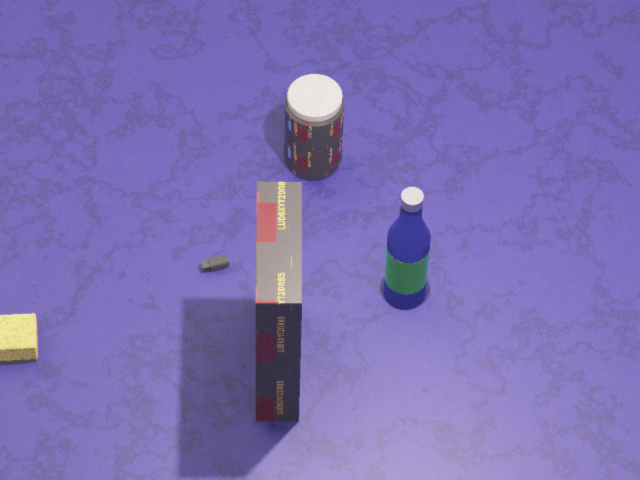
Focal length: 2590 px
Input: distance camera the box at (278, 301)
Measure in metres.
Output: The camera is 3.31 meters from the box at (278, 301).
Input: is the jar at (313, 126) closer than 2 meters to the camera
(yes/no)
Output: No
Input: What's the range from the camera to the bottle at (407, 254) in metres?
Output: I'd estimate 3.54 meters.
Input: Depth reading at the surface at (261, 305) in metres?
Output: Looks like 3.31 meters.
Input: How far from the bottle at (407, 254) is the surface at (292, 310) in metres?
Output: ~0.28 meters
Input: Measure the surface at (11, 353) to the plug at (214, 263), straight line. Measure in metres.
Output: Best guess: 0.32 meters.
